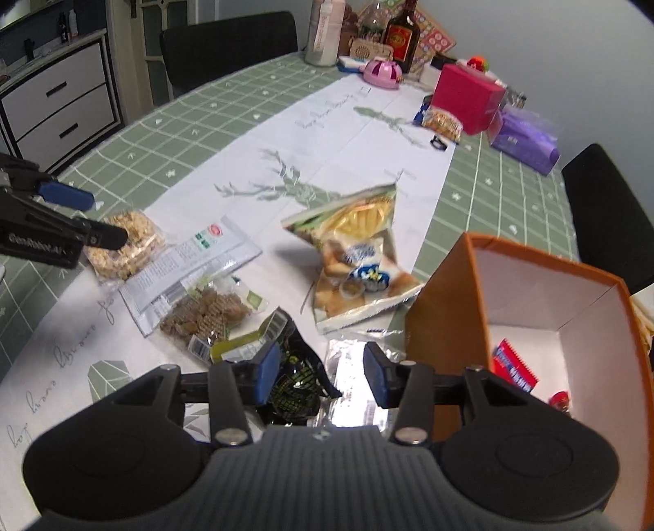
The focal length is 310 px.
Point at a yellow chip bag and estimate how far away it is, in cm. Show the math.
Location: (362, 281)
Edges: (337, 200), (375, 314)
Apparent span = sqrt((375 - 337)^2 + (314 - 200)^2) = 120 px
Physical span ≈ 10.3 cm
Distance from the camera = focal length * physical span / apparent span = 310 * 10.3 / 120 = 26.6 cm
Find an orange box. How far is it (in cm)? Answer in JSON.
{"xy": [566, 316], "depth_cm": 25.5}
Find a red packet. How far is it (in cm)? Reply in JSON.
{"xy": [509, 367], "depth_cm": 24.0}
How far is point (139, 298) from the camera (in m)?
0.239
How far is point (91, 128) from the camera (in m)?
1.307
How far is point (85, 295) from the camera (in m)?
0.236
